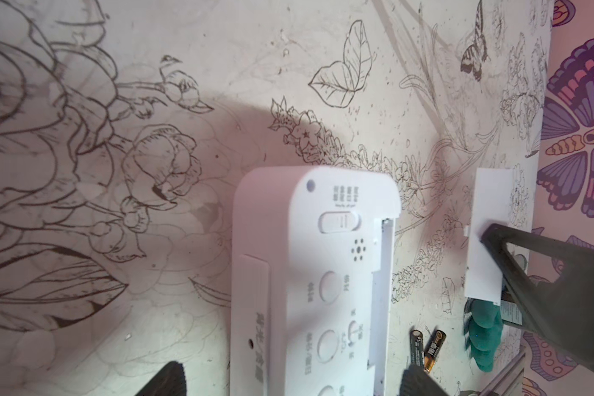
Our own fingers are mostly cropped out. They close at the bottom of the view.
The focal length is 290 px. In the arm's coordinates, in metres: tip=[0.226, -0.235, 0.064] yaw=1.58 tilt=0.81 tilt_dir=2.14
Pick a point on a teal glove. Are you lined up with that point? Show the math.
Teal glove: at (485, 339)
Where the gripper would land, going straight down: (266, 359)
Offset right in the image ≈ 0.334 m
Offset up in the image ≈ -0.106 m (measured parallel to the ground, though from here the point appears above the landing spot)
Image right, in the arm's axes = (cos(yaw), sin(yaw)) = (cos(1.58), sin(1.58)) = (-0.009, 1.000)
Image up, in the arm's axes = (-sin(yaw), cos(yaw)) = (-1.000, -0.009)
Move = offset right × image right + offset up × image up = 0.334 × (-0.009, 1.000) + (-0.106) × (-1.000, -0.009) = (0.103, 0.335) m
Goal = tip + move = (0.226, -0.235) + (0.103, 0.335) = (0.329, 0.100) m
Distance to move = √(0.103² + 0.335²) = 0.350 m
Lined up (within 0.02 m)? 0.350 ≥ 0.02, so no
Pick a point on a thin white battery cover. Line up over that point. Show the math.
Thin white battery cover: at (491, 199)
Where the gripper would land, going straight down: (266, 359)
Offset right in the image ≈ 0.197 m
Offset up in the image ≈ 0.054 m
Image right, in the arm's axes = (cos(yaw), sin(yaw)) = (cos(1.58), sin(1.58)) = (-0.009, 1.000)
Image up, in the arm's axes = (-sin(yaw), cos(yaw)) = (-1.000, -0.009)
Move = offset right × image right + offset up × image up = 0.197 × (-0.009, 1.000) + 0.054 × (-1.000, -0.009) = (-0.056, 0.197) m
Goal = tip + move = (0.226, -0.235) + (-0.056, 0.197) = (0.170, -0.038) m
Distance to move = √((-0.056)² + 0.197²) = 0.205 m
Lined up to begin with (within 0.02 m)? 0.205 ≥ 0.02, so no
